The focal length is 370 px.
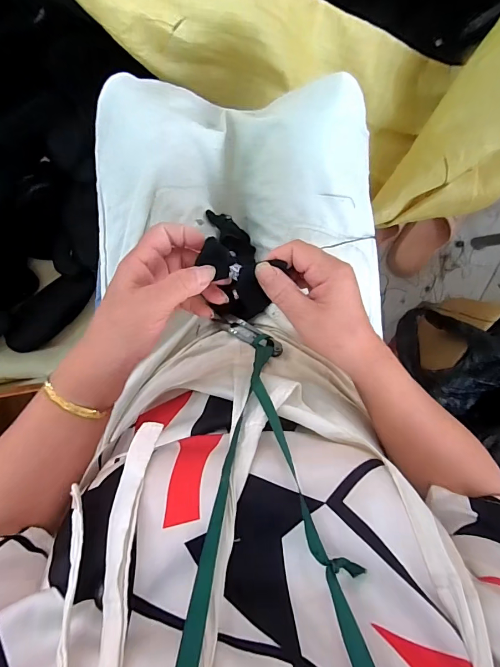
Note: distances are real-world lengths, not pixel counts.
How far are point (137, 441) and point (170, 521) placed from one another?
0.213ft

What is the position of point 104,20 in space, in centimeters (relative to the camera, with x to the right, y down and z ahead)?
(-17.4, -37.5, 44.9)

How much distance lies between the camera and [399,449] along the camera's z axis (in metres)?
0.353

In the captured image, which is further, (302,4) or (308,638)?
(302,4)

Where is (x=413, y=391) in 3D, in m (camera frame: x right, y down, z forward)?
(0.145, 0.051, 0.332)

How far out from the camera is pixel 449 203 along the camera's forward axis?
2.099 feet

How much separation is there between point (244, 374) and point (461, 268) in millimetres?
818

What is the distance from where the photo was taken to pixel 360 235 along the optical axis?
0.437 m

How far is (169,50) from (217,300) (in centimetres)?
39.3

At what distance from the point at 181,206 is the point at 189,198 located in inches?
0.66

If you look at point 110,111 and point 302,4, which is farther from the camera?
point 302,4

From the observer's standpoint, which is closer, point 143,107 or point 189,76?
point 143,107

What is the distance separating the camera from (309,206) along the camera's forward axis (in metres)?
0.414

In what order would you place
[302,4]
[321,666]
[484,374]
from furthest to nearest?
[484,374]
[302,4]
[321,666]

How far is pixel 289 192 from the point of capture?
1.384ft

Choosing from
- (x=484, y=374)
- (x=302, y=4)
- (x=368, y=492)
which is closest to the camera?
(x=368, y=492)

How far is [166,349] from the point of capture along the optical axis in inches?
17.07

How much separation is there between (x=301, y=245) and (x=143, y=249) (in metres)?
0.129

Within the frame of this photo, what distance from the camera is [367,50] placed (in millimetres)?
608

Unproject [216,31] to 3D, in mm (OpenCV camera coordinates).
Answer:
(-45, -405, 504)

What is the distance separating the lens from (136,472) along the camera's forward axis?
23.7 centimetres

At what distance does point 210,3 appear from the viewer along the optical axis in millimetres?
481

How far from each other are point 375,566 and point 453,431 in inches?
7.08
